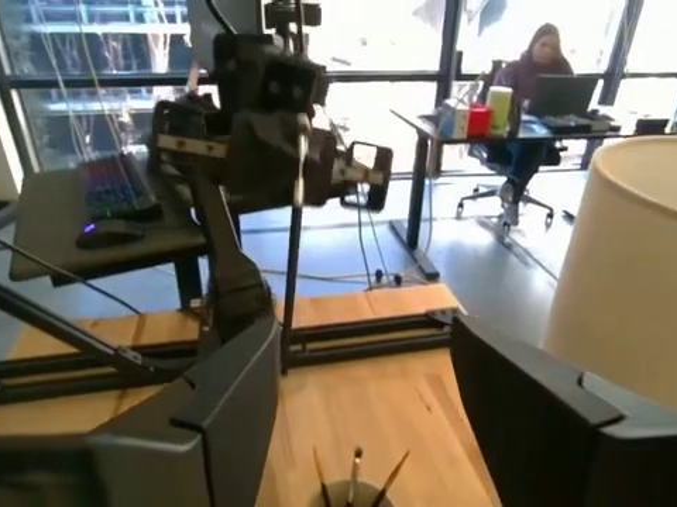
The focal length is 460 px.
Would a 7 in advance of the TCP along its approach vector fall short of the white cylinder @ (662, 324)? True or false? false
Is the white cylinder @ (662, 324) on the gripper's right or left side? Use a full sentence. The white cylinder @ (662, 324) is positioned to the gripper's right.
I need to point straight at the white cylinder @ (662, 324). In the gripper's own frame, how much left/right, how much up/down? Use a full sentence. In the tool frame, pointing the fingers straight at the white cylinder @ (662, 324) calls for a shift of 6.1 in right and 2.2 in down.
